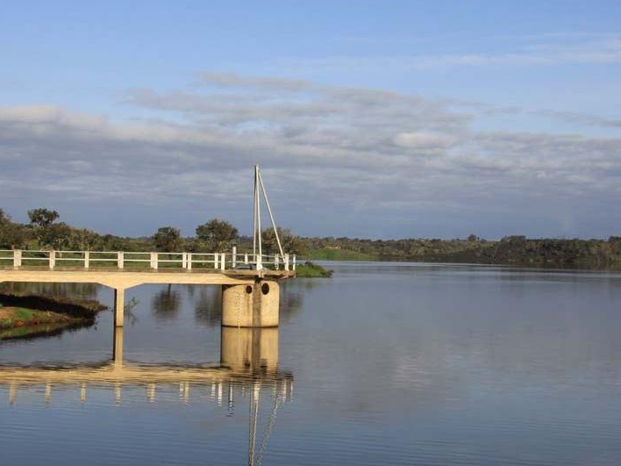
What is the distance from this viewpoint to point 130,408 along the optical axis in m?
27.0

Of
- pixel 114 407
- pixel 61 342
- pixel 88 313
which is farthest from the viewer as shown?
pixel 88 313

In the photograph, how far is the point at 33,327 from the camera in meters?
47.4

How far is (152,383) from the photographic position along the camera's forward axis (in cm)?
3149

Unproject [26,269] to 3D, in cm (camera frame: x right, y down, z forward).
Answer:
(-1380, 179, 4577)

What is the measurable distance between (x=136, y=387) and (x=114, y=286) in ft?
54.0

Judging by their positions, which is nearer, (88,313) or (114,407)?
(114,407)

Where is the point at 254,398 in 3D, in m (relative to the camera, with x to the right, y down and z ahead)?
(-1.75, 5.19, 29.47)

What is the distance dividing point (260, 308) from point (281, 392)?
16.2 metres

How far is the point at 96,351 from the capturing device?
131 feet

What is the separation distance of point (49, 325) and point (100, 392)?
2075 cm

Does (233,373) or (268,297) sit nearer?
(233,373)

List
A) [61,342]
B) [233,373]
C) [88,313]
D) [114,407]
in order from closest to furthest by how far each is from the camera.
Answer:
1. [114,407]
2. [233,373]
3. [61,342]
4. [88,313]

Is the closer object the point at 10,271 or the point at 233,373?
the point at 233,373

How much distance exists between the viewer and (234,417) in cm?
2630

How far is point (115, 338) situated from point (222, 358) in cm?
806

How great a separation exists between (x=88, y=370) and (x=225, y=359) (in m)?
6.10

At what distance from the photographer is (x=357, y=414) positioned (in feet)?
88.3

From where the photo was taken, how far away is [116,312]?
47047mm

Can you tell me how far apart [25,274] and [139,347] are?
7.68 m

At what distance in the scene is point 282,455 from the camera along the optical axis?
22046 millimetres

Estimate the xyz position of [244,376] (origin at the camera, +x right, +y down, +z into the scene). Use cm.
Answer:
(-239, 515, 3391)

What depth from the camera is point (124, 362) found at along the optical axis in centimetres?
3676
